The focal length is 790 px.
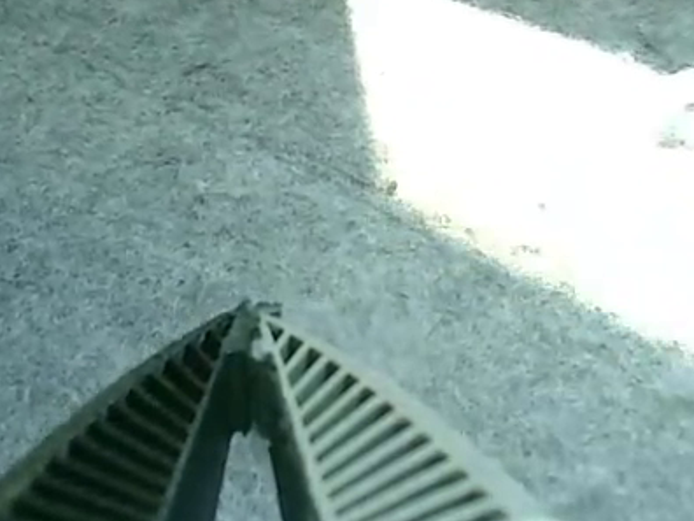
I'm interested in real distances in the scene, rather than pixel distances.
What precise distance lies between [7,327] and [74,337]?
0.067 feet

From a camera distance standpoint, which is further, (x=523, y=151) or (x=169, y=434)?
(x=523, y=151)

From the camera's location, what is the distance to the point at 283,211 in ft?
0.814

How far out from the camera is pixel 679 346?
223 millimetres

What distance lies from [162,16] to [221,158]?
8.1 centimetres

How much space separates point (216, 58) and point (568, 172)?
0.132 m

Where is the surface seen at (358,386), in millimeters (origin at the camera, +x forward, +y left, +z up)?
(109, -1, -17)

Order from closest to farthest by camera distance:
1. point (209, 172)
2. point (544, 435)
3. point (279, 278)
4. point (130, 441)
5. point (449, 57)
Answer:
point (130, 441), point (544, 435), point (279, 278), point (209, 172), point (449, 57)

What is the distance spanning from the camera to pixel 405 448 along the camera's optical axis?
98 mm

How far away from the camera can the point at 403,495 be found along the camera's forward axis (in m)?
0.091

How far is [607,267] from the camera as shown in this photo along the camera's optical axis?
0.778ft

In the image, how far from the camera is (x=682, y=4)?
30.4 cm

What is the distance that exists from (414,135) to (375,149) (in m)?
0.014

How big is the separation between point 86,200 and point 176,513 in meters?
0.179

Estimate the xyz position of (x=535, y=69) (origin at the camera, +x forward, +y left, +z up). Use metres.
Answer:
(0.284, -0.067, 0.068)

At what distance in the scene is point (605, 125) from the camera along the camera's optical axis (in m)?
0.269

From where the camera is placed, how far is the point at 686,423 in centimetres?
21.1

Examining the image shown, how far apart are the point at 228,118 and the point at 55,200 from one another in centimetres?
6.5

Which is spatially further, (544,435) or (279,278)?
(279,278)

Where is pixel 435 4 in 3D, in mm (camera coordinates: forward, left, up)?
(305, -35, 100)

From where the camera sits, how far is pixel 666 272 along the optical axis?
0.776 ft

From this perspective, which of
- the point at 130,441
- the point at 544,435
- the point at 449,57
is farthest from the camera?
the point at 449,57

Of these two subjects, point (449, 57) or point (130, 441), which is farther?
point (449, 57)
